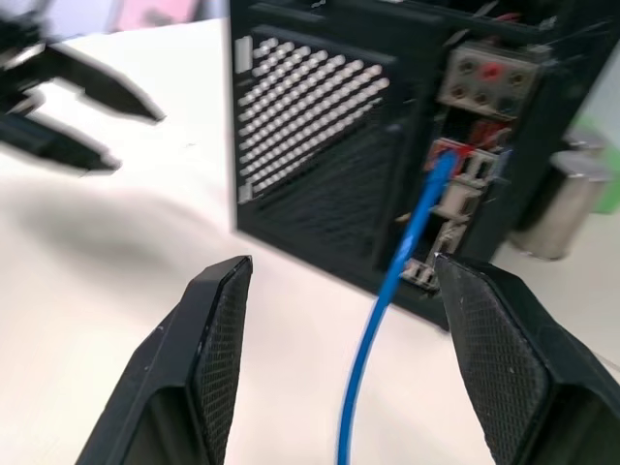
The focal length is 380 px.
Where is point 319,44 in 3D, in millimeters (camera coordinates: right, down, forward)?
(7, -98, 198)

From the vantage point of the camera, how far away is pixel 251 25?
209 millimetres

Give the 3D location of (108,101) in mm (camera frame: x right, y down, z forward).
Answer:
(-136, -91, 262)

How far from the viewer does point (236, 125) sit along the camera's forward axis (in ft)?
0.83

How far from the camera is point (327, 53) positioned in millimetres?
198

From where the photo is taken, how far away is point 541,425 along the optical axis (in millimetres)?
60

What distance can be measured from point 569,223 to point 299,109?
0.738 ft

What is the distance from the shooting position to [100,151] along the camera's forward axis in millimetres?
229

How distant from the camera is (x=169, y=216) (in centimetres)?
31.2

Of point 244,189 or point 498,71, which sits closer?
point 498,71

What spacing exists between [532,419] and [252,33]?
21.6 cm

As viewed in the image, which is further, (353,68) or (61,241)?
(61,241)

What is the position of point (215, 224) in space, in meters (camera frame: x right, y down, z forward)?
(-0.073, -0.007, 0.315)

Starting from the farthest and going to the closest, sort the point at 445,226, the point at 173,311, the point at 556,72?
1. the point at 445,226
2. the point at 556,72
3. the point at 173,311

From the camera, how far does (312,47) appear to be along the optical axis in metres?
0.20

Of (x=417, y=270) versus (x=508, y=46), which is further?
(x=417, y=270)

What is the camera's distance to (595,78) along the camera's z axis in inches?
6.26

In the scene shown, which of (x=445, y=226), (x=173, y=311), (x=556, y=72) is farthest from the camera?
(x=445, y=226)

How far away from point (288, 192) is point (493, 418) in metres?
0.21

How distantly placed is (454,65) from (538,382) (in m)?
0.16

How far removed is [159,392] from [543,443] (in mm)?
62

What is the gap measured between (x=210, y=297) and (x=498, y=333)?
54mm

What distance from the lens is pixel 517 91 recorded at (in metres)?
0.17
